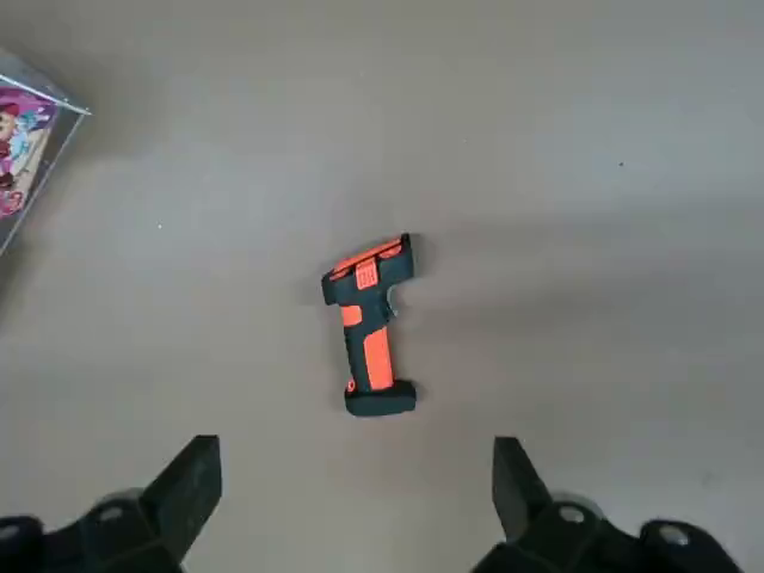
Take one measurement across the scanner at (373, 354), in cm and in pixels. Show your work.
True size ≈ 18.6 cm
Edges: (366, 251), (377, 414)
Apparent size = √((377 − 366)² + (414 − 251)²) = 163 px
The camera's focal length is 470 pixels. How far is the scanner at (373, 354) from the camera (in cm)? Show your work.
Distance from the camera = focal length × true size ÷ apparent size = 470 × 18.6 ÷ 163 = 53.6 cm
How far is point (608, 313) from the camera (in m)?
0.524
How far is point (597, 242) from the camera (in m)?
0.512
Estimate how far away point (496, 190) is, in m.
0.504
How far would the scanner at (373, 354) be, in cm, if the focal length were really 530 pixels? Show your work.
Distance from the camera = focal length × true size ÷ apparent size = 530 × 18.6 ÷ 163 = 60.5 cm
